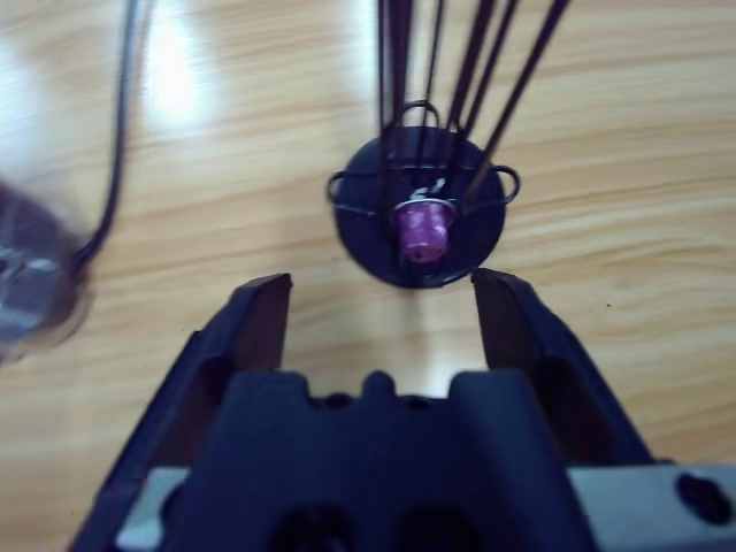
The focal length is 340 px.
Input: For this image, determine the depth of pixel (78, 189). (Unit: mm)
Output: 236
Input: How far off is pixel (612, 58) from whoever took this picture, in mm?
Output: 252
Input: Quick sanity check: pixel (258, 17) more than 200 mm out from the camera? Answer yes or no.
Output: Yes
Input: Work out how far pixel (43, 199) is from the camera's viewpoint. (Unit: mm)
Output: 235
